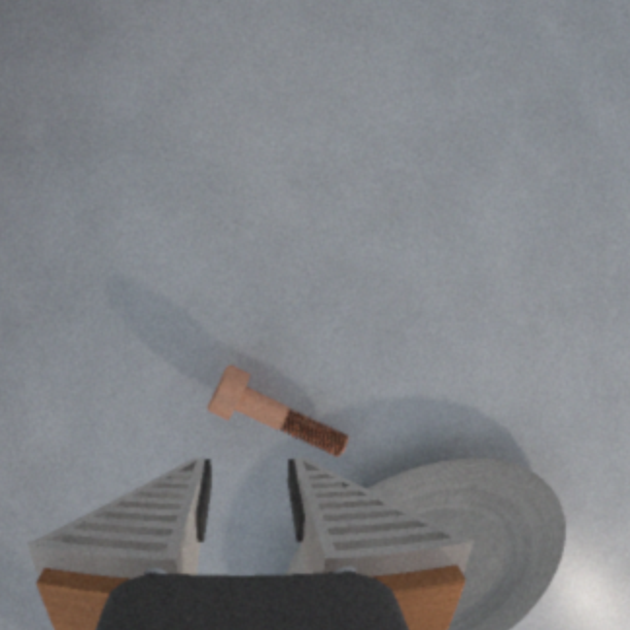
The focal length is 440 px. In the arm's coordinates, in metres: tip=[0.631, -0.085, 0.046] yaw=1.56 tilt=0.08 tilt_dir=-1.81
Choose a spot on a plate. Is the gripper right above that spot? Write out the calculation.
Plate: at (502, 547)
Where the gripper would land: (266, 362)
Gap right in the picture ≈ 0.188 m
Gap up in the picture ≈ -0.152 m
Picture right, in the arm's axes = (cos(yaw), sin(yaw)) = (cos(1.56), sin(1.56)) = (0.011, 1.000)
Picture up, in the arm's axes = (-sin(yaw), cos(yaw)) = (-1.000, 0.011)
Move = gap right · picture right + gap up · picture up = 0.188 · (0.011, 1.000) + (-0.152) · (-1.000, 0.011) = (0.154, 0.186) m
Target = tip + move = (0.631, -0.085) + (0.154, 0.186) = (0.785, 0.101) m
Distance to move = √(0.154² + 0.186²) = 0.241 m
Lined up (within 0.02 m)? 0.241 ≥ 0.02, so no
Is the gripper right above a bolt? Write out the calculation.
Bolt: at (273, 413)
Where the gripper would land: (266, 362)
Gap right in the picture ≈ 0.005 m
Gap up in the picture ≈ -0.024 m
Picture right, in the arm's axes = (cos(yaw), sin(yaw)) = (cos(1.56), sin(1.56)) = (0.011, 1.000)
Picture up, in the arm's axes = (-sin(yaw), cos(yaw)) = (-1.000, 0.011)
Move = gap right · picture right + gap up · picture up = 0.005 · (0.011, 1.000) + (-0.024) · (-1.000, 0.011) = (0.024, 0.005) m
Target = tip + move = (0.631, -0.085) + (0.024, 0.005) = (0.655, -0.080) m
Distance to move = √(0.024² + 0.005²) = 0.025 m
Lined up (within 0.02 m)? 0.025 ≥ 0.02, so no
